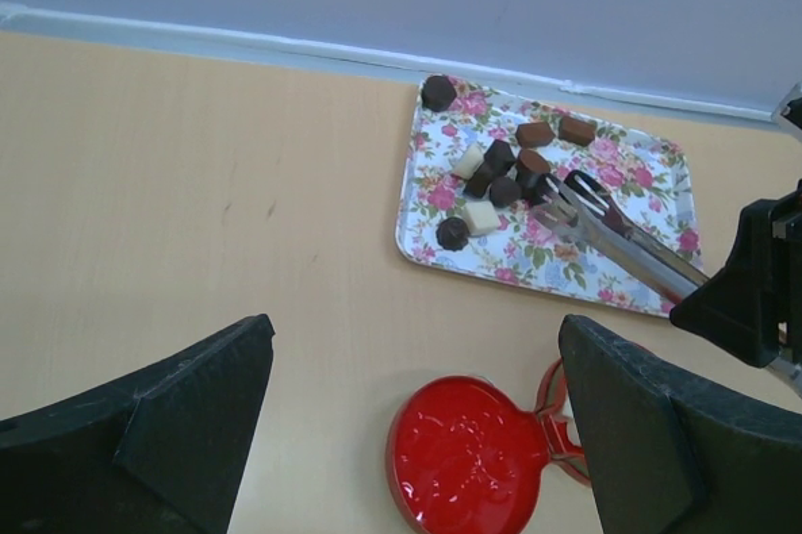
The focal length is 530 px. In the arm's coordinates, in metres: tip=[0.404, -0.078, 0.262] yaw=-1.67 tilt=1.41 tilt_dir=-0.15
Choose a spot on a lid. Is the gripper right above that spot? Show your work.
Lid: pixel (467, 454)
Spot straight below the gripper: (336, 464)
Error right in the picture ~ 0.084 m
Error up in the picture ~ 0.005 m
Picture right, in the arm's axes = (cos(yaw), sin(yaw)) = (cos(-1.67), sin(-1.67)) = (-0.099, -0.995)
Picture up, in the arm's axes = (-sin(yaw), cos(yaw)) = (0.995, -0.099)
Move = error right * picture right + error up * picture up = 0.084 * (-0.099, -0.995) + 0.005 * (0.995, -0.099) = (-0.003, -0.084) m
New position = tip + move = (0.404, -0.078) + (-0.003, -0.084) = (0.401, -0.162) m
Length of the move = sqrt((-0.003)**2 + (-0.084)**2) = 0.084 m
Lined up (within 0.02 m)? 0.084 >= 0.02, so no
